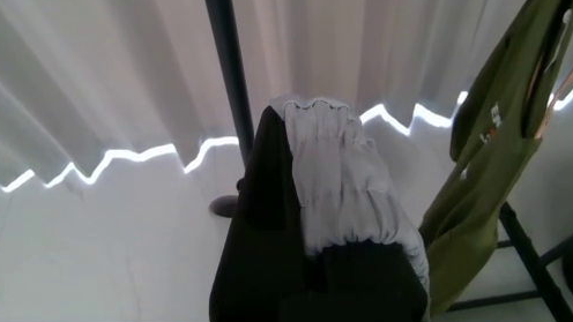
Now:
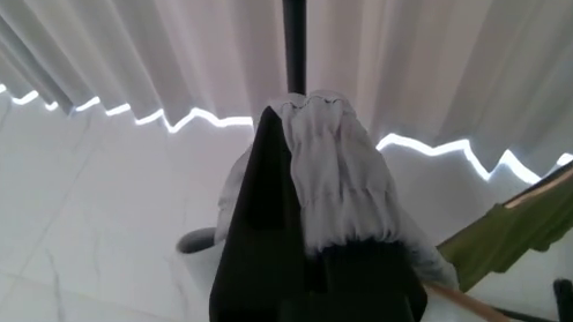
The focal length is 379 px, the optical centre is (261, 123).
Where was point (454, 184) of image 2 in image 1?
[383, 147]
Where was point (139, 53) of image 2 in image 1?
[25, 109]
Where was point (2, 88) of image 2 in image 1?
out of view
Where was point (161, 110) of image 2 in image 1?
[70, 163]
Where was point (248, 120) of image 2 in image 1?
[171, 147]
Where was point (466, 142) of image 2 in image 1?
[381, 107]
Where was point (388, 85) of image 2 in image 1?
[298, 72]
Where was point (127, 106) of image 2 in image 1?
[30, 172]
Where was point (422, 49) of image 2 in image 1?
[319, 28]
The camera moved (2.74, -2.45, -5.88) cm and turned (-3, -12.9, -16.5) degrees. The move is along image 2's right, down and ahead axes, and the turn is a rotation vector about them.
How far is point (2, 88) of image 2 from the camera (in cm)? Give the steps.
Same point in image 1: out of view, so can't triangulate
Depth: about 178.2 cm
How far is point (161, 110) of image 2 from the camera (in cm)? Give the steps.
Same point in image 1: (70, 163)
Lens distortion: small
Corrected for the turn = (70, 163) rotated by (3, 12.9, 16.5) degrees = (166, 101)
Parallax in y = 101 - 110 = -9 px, too small to triangulate
Depth: about 159.8 cm
